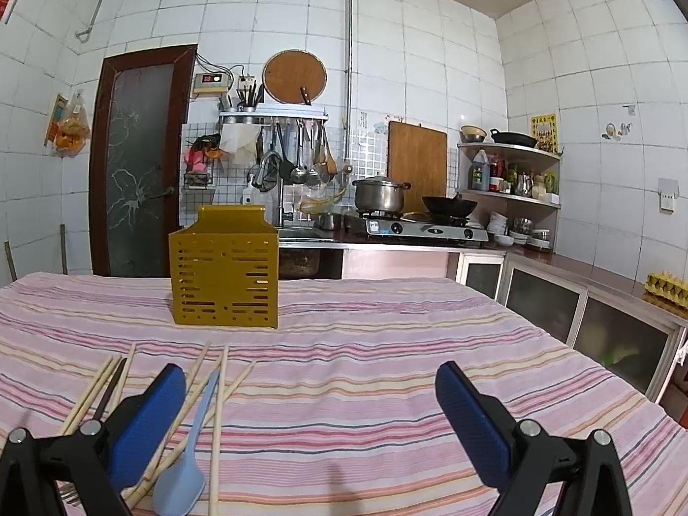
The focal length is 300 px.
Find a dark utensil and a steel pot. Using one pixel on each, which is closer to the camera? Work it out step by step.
Dark utensil: pixel (500, 137), depth ≈ 151.4 cm
Steel pot: pixel (380, 192), depth ≈ 136.1 cm
Compare the depths: 136.1 < 151.4
Closer to the camera: steel pot
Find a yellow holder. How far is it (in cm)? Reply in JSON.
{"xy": [224, 259], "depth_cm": 39.5}
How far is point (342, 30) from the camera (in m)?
1.47
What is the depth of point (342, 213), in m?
1.71
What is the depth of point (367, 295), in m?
0.55
